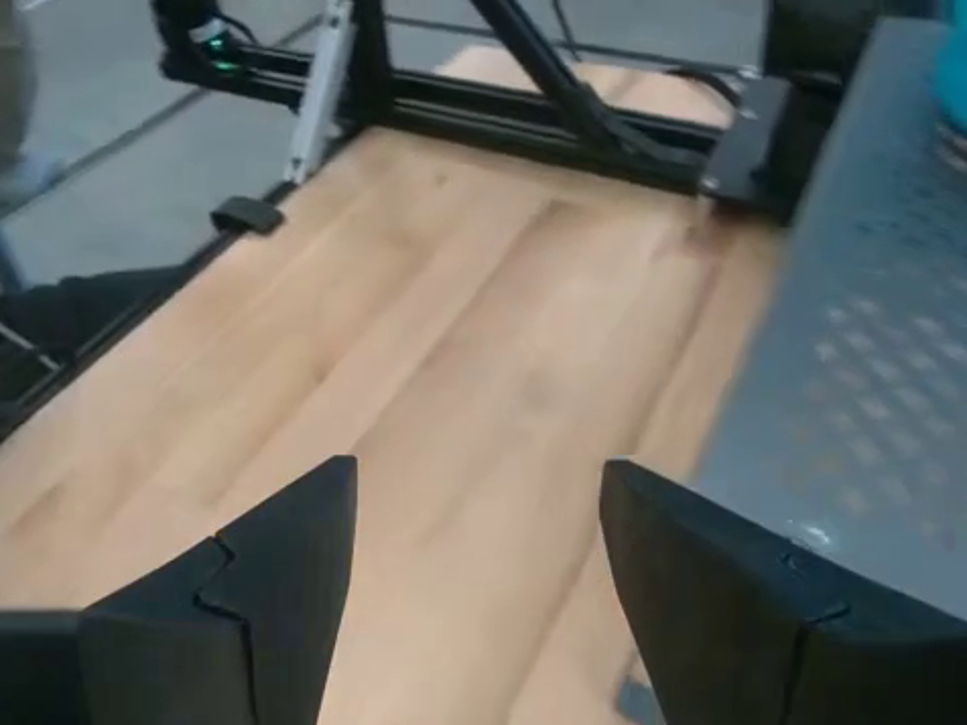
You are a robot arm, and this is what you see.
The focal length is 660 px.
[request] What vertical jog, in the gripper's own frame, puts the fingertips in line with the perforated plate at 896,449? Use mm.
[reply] down: 22 mm
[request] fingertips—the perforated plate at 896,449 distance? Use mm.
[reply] 124 mm
